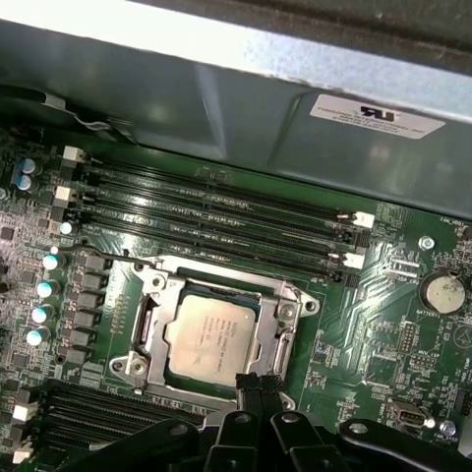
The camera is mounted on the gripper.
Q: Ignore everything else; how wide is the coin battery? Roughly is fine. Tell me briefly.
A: The coin battery: about 2 cm.
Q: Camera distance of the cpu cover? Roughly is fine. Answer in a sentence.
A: Its depth is about 20 cm.
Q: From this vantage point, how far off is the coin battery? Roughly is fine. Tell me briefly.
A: About 20 cm.
